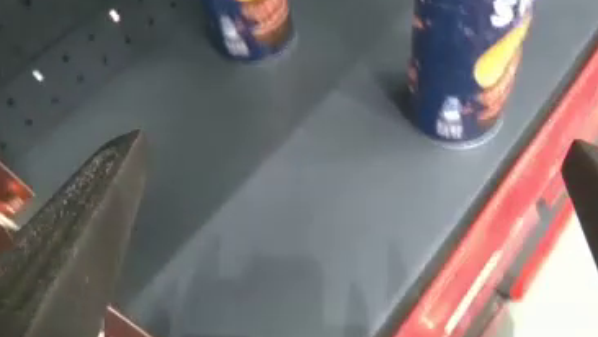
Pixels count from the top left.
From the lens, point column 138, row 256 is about 34.1 cm away.
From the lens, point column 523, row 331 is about 110.6 cm away.
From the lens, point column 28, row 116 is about 38.9 cm away.
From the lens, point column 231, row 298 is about 32.0 cm away.
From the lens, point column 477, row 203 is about 34.2 cm away.
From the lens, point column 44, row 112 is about 39.7 cm away.
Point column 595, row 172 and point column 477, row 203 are 23.8 cm apart.
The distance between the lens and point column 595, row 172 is 11.1 cm.
